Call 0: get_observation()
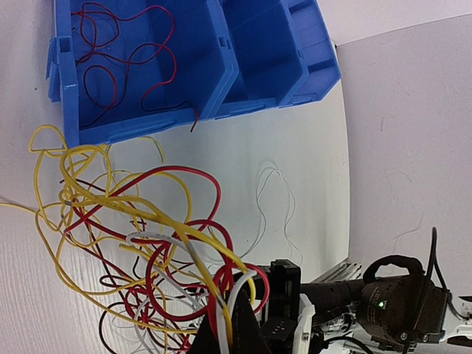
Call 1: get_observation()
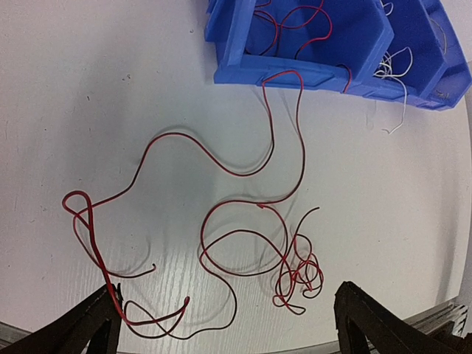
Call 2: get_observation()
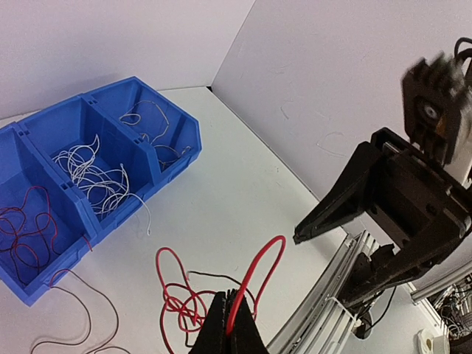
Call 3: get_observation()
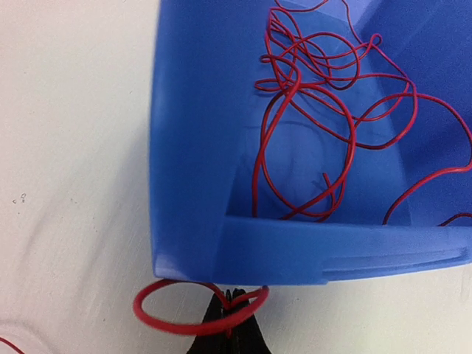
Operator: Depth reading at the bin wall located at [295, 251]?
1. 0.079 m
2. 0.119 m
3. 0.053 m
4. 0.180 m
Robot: 3.
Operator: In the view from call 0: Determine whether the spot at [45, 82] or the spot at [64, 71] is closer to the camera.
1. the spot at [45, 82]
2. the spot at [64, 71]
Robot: 2.
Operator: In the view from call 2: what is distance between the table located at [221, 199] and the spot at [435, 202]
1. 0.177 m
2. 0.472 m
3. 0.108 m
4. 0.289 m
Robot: 2.
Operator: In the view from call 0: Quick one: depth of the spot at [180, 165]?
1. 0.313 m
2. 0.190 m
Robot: 1.
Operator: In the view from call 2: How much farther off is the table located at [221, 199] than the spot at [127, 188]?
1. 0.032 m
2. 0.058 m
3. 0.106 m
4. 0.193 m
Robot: 3.
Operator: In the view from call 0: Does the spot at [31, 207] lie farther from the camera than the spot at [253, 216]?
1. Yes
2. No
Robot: 2.
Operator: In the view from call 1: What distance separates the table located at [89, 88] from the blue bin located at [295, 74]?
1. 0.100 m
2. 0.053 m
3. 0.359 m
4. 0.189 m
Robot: 4.
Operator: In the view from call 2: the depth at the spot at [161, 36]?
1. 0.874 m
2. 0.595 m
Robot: 2.
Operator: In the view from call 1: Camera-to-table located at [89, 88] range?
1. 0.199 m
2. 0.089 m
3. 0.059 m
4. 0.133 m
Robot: 1.
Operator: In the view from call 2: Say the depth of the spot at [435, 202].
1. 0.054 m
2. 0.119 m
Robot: 2.
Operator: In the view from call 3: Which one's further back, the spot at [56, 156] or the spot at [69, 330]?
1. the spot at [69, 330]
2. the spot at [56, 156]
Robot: 2.
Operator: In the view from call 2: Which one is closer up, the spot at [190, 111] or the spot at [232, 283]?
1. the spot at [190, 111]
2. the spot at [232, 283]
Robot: 2.
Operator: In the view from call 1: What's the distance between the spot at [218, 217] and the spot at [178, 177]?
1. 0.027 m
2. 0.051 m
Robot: 2.
